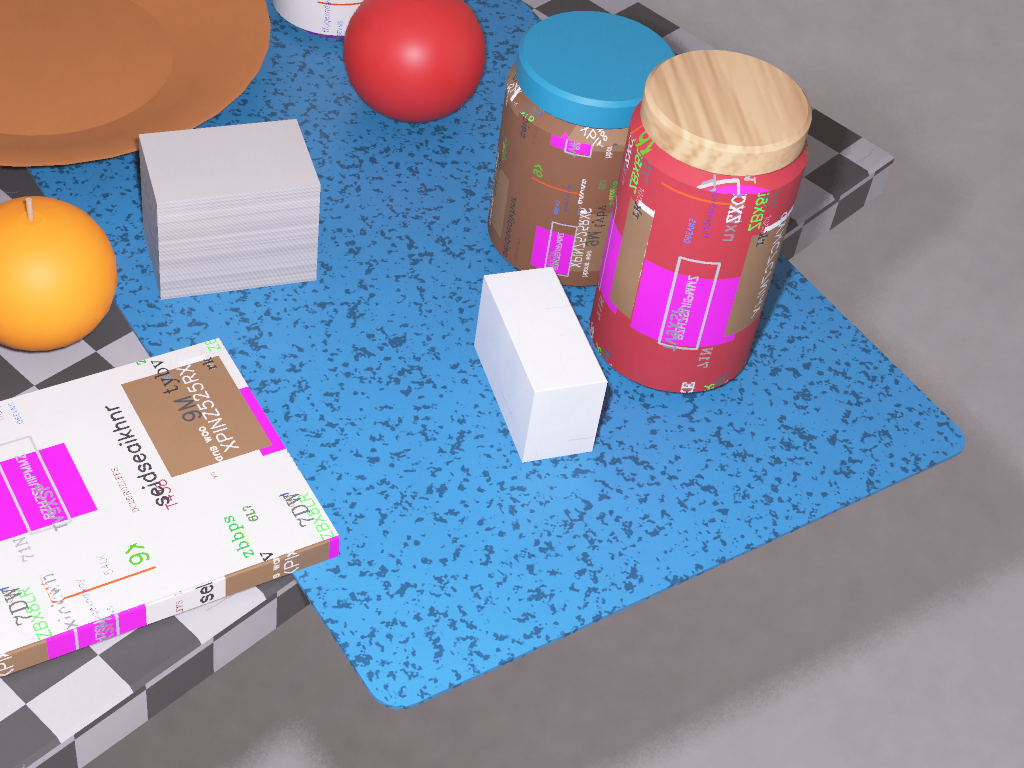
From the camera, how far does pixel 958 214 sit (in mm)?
2143

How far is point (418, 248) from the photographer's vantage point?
0.811 metres

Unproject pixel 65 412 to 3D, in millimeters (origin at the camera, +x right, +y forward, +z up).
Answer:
(-182, 697, -12)

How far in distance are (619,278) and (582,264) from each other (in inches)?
2.30

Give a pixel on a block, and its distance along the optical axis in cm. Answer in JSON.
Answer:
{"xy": [229, 207], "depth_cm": 74.1}

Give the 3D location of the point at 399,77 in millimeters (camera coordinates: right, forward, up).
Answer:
(-55, 835, 150)

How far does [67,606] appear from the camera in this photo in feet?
2.071

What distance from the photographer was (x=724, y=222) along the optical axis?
26.99 inches

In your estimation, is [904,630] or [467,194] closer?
[467,194]

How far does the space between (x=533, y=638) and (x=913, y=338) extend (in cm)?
139.5

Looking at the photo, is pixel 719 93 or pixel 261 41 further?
pixel 261 41

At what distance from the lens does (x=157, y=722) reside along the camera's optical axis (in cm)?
150.2

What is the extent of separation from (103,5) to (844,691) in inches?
39.61

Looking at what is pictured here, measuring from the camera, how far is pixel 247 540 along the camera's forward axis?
66.2 cm

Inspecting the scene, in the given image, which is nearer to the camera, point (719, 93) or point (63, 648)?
point (63, 648)

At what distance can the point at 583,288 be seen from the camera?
805 millimetres

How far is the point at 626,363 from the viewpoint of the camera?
0.753 metres

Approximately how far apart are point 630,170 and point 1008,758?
1064 mm
